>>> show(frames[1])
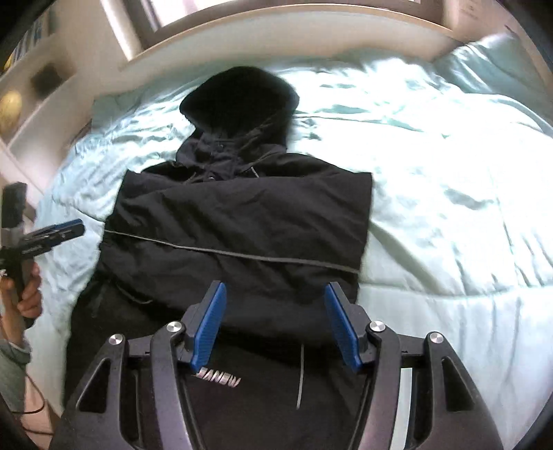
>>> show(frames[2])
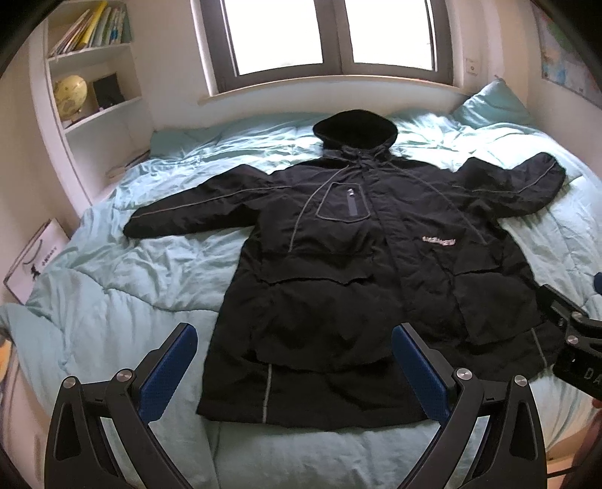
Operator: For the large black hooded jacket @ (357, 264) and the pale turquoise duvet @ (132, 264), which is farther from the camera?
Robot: The pale turquoise duvet.
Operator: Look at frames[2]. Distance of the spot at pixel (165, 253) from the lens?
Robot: 42.9 cm.
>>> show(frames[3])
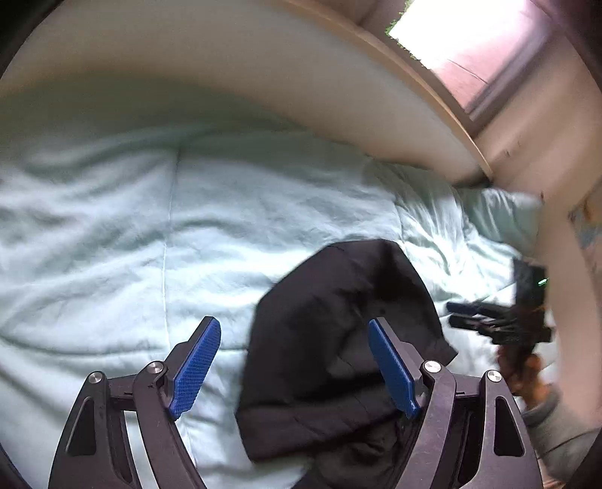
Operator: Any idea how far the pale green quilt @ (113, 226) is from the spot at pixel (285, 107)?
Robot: 28.8 cm.
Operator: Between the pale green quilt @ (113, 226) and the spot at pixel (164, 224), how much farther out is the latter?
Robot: 3.3 cm.
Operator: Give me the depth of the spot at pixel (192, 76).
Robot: 21.8 cm.
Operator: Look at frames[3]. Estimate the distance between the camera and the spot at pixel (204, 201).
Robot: 21.8 cm.
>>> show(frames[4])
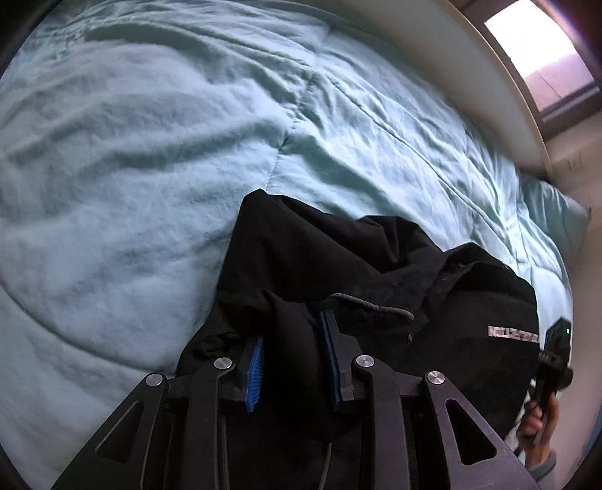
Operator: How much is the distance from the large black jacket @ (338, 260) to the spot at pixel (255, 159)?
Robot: 9.5 cm.
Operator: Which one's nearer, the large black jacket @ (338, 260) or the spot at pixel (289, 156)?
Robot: The large black jacket @ (338, 260).
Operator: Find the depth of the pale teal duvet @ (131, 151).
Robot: 11.8 cm.
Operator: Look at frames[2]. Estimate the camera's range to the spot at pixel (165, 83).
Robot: 77.7 cm.
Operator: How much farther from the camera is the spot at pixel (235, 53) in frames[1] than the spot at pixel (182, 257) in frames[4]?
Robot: 40.1 cm.
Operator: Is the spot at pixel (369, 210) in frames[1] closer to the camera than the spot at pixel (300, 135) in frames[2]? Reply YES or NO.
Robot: YES.
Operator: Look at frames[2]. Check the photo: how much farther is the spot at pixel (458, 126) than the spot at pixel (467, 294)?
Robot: 44.7 cm.
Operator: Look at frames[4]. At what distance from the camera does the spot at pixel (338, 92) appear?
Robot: 21.3 cm.
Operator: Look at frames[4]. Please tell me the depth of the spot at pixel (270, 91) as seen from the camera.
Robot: 17.5 cm.
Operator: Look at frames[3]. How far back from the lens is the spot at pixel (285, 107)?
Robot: 30.4 cm.
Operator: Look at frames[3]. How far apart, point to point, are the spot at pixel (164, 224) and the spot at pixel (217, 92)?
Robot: 21.0 cm.
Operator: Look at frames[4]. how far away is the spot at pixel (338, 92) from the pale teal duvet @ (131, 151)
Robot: 21.8 cm.
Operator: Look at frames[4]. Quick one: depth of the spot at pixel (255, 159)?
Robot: 16.1 cm.
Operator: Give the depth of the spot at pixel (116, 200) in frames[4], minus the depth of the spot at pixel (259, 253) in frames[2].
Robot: -27.0 cm.
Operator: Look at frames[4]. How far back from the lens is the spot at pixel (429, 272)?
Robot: 14.8 cm.
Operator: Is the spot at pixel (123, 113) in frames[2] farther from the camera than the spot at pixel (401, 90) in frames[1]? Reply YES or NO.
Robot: YES.
